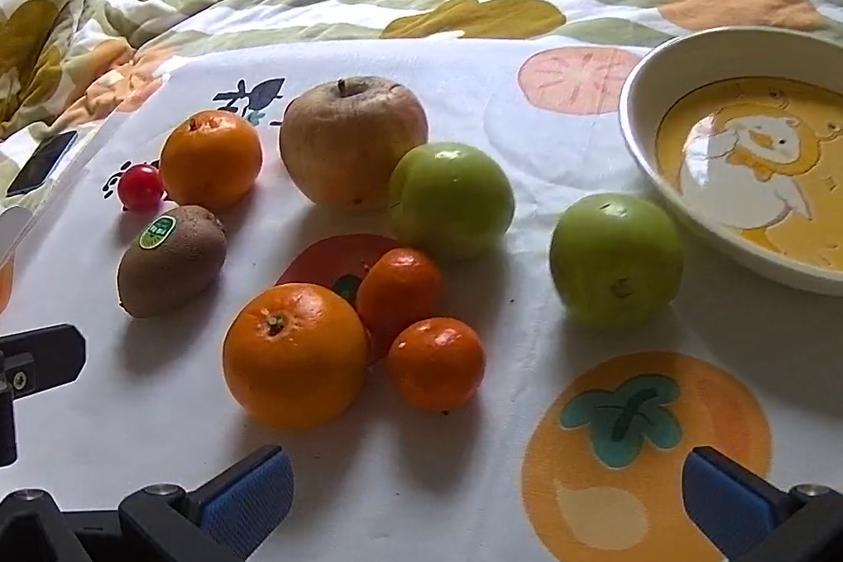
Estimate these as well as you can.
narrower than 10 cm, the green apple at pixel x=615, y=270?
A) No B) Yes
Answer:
B)
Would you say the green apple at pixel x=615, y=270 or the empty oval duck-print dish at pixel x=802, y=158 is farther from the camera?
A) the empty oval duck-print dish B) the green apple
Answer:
A)
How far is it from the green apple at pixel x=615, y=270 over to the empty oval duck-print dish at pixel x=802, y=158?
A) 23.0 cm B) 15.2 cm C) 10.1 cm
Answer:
B)
